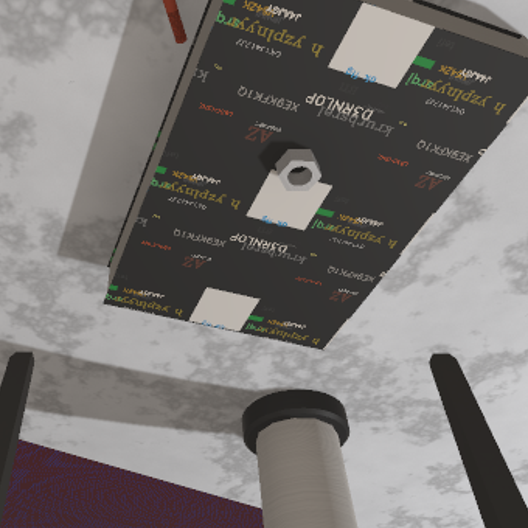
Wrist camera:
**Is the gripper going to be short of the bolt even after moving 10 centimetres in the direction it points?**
yes

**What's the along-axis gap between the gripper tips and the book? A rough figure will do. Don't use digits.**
seventeen centimetres

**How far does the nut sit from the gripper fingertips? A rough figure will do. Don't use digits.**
nineteen centimetres

